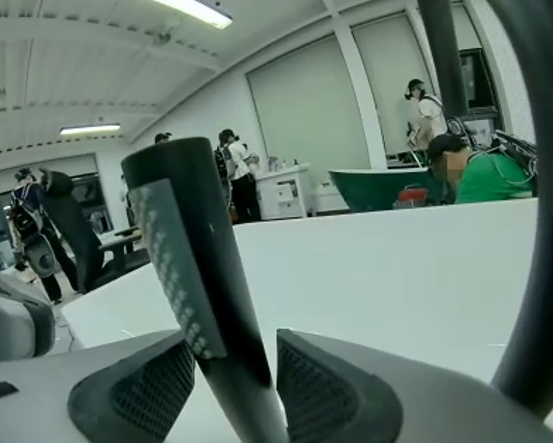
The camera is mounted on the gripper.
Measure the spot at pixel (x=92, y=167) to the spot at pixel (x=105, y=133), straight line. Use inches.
roughly 36.9 inches
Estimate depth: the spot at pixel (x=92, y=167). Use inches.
About 159.3 inches.
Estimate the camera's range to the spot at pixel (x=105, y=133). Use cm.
Its depth is about 394.3 centimeters.
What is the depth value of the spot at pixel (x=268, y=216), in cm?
310.0 centimeters.
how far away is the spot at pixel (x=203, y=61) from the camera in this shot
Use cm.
Estimated at 268.9 centimeters.
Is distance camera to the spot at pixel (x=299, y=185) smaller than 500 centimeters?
Yes.
